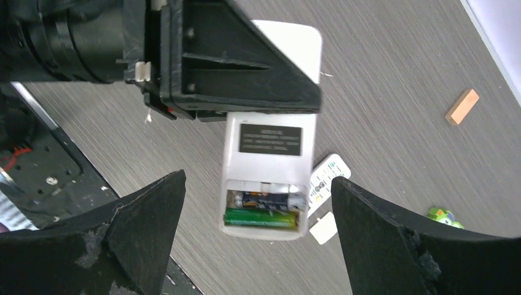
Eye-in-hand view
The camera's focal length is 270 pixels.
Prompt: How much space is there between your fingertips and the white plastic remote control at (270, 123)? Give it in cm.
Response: The white plastic remote control at (270, 123) is located 3.4 centimetres from the end effector's fingertips.

